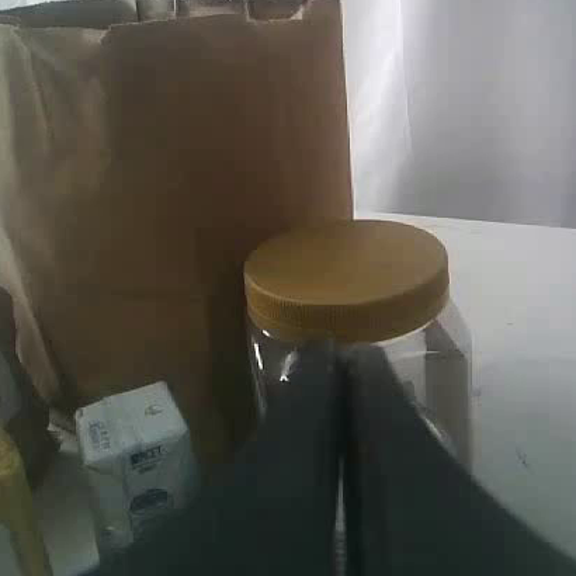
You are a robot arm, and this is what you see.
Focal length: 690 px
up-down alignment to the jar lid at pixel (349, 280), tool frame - down by 6 centimetres
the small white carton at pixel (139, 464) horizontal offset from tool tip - left by 8 centimetres
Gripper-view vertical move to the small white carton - down
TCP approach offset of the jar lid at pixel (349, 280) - 17 centimetres
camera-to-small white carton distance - 29 centimetres
